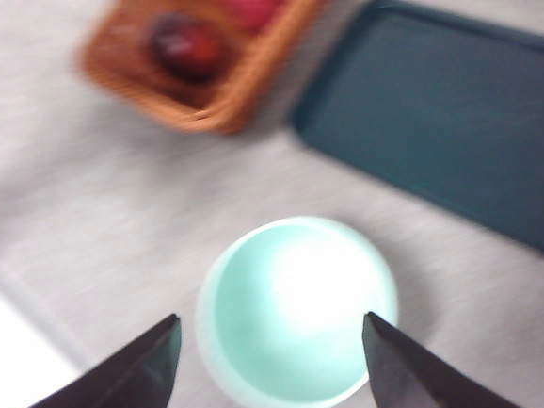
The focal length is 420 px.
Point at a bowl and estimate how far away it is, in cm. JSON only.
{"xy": [296, 317], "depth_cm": 31.1}
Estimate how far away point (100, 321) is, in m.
0.36
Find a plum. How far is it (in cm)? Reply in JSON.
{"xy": [188, 48], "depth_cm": 37.9}
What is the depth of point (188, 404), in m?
0.32
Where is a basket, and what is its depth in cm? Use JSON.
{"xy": [212, 109], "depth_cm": 32.7}
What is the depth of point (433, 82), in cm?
34.2
